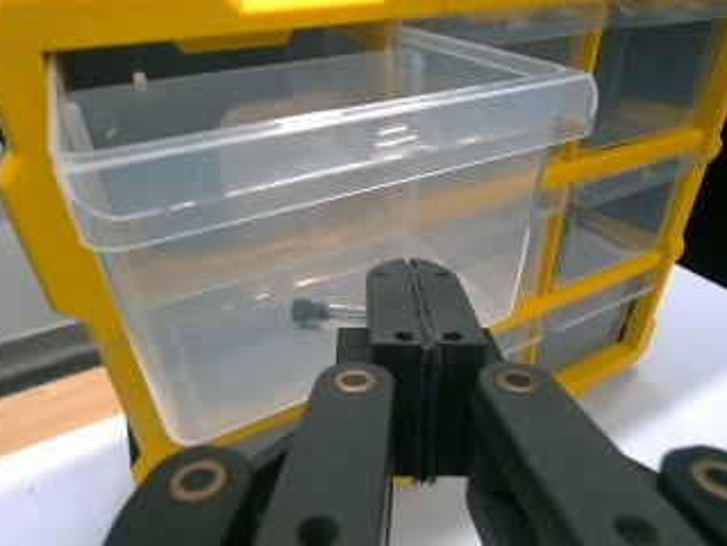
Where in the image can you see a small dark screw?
[314, 310]

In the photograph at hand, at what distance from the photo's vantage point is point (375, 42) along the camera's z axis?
194 mm

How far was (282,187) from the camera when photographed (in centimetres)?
9.0

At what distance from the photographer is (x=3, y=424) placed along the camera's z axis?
16.68 inches

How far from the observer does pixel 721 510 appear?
53 mm

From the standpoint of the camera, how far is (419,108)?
9.8cm

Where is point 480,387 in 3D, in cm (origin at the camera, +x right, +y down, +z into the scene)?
(1.8, 1.7, 7.4)

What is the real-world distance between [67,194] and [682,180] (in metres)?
0.394

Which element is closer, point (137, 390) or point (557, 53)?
point (137, 390)

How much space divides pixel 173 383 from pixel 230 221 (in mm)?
44

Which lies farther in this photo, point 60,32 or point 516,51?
point 516,51

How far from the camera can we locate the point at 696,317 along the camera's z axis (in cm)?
50.1

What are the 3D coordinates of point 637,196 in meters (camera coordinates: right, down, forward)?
(0.189, -0.053, 0.341)

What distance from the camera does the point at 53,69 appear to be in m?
0.132

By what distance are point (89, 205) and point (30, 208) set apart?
10.0cm

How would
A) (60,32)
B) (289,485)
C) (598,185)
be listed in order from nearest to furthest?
(289,485), (60,32), (598,185)

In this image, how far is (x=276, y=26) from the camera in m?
0.164

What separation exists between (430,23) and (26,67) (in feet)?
0.465
